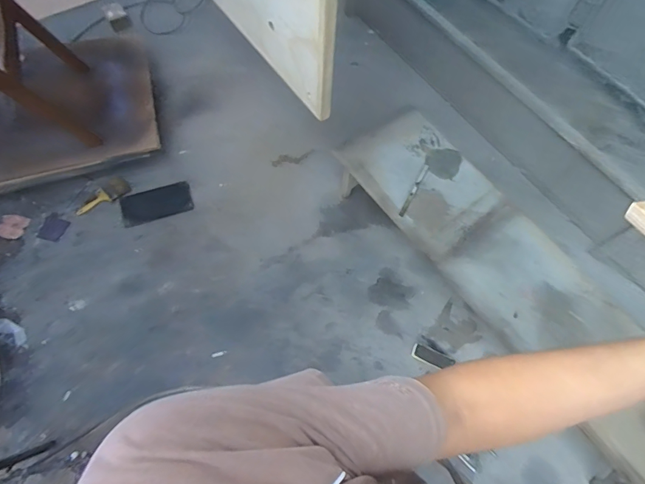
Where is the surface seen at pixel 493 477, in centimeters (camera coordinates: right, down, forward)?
(59.1, 81.2, 138.1)

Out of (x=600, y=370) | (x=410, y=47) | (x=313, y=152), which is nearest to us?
(x=600, y=370)

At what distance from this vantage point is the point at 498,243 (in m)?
1.45

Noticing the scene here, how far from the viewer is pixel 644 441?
1190 mm

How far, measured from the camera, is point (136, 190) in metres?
1.85

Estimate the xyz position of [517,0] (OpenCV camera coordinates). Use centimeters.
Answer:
(98.3, -122.1, 202.5)

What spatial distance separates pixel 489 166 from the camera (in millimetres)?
1976

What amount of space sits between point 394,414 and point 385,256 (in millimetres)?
1402

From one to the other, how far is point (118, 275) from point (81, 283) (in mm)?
146

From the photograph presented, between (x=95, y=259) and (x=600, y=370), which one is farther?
(x=95, y=259)

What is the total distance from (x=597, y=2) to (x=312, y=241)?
1.59 metres

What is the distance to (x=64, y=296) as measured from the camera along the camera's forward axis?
1.66 metres

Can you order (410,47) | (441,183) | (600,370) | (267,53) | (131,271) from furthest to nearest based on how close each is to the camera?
1. (410,47)
2. (131,271)
3. (441,183)
4. (267,53)
5. (600,370)

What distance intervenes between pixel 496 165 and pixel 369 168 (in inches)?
31.48

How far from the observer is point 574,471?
1.40m

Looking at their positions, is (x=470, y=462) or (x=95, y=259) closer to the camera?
(x=470, y=462)

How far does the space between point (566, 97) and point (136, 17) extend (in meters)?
2.38

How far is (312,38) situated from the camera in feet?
3.51

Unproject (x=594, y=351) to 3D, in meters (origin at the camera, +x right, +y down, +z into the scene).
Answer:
(0.261, 0.105, 0.384)

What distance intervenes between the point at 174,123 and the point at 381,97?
115.3 cm

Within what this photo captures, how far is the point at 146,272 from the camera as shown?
1.72 meters

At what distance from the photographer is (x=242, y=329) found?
5.309ft

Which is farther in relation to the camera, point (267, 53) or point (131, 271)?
point (131, 271)
